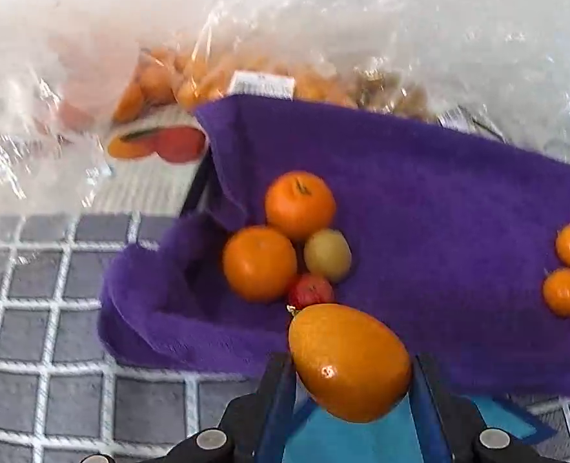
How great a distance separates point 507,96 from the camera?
0.358 m

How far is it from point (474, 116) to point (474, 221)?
0.117 m

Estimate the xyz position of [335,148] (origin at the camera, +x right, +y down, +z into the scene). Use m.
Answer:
(0.038, -0.064, 0.303)

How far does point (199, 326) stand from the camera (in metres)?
0.163

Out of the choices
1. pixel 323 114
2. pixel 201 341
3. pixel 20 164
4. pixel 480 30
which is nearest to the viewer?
pixel 201 341

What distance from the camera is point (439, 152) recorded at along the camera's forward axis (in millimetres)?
305

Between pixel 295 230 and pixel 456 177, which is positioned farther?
pixel 456 177

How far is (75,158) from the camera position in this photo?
0.246 m

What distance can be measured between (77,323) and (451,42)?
0.392 metres

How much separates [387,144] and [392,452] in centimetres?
22.7

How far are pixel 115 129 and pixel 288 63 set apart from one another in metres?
0.164

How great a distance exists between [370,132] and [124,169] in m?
0.193

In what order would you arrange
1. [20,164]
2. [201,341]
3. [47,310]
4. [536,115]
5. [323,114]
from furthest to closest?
[536,115], [323,114], [20,164], [47,310], [201,341]

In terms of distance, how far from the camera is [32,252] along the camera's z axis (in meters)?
0.216

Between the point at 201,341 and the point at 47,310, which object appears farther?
the point at 47,310

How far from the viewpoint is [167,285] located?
0.571 feet

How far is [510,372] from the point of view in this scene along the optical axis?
16.4 cm

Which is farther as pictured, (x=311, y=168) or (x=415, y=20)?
(x=415, y=20)

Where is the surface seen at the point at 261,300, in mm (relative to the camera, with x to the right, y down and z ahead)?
(-13, 35, 201)

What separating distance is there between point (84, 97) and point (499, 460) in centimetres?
31.6

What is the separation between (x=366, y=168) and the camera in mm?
302

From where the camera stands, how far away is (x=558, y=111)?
1.177 feet

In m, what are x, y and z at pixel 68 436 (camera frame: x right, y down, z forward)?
(-0.108, 0.093, 0.151)
